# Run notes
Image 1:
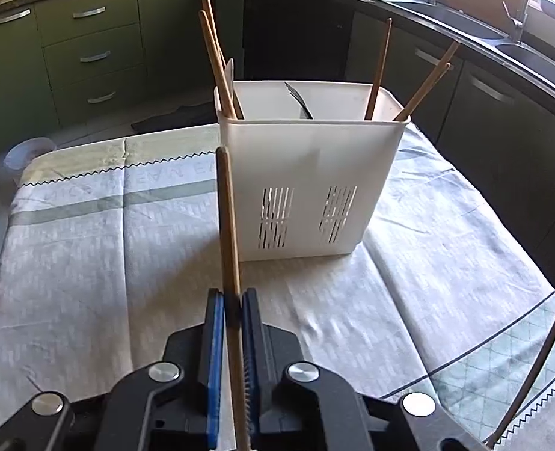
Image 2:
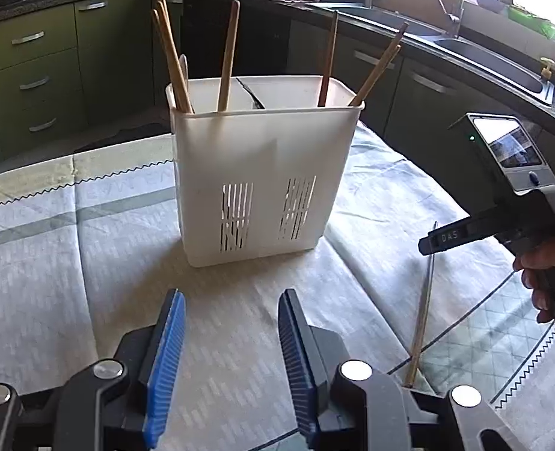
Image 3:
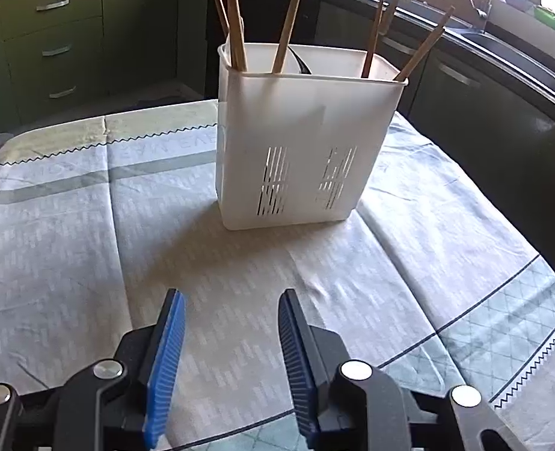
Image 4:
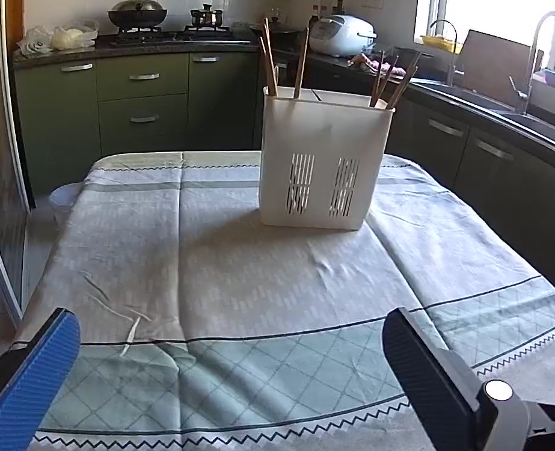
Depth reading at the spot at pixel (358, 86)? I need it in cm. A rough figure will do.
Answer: Roughly 131 cm
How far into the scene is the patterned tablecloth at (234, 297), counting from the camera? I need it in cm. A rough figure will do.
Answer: Roughly 34 cm
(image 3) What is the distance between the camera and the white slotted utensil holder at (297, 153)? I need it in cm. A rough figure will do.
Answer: Roughly 29 cm
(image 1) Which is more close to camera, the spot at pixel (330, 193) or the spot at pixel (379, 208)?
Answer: The spot at pixel (330, 193)
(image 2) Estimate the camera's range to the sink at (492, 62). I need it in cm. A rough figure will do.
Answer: Roughly 103 cm
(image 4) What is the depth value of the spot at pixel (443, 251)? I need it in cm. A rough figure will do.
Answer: Roughly 45 cm
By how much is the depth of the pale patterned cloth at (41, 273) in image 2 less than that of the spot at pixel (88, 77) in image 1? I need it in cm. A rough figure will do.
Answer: 116 cm
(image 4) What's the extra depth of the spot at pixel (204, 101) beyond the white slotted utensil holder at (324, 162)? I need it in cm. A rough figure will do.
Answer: Roughly 144 cm
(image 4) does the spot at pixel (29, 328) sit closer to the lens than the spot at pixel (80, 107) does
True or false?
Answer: True
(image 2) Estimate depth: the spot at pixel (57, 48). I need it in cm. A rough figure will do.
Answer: Roughly 128 cm
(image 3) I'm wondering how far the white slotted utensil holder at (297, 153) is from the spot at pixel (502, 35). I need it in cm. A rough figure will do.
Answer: Roughly 131 cm
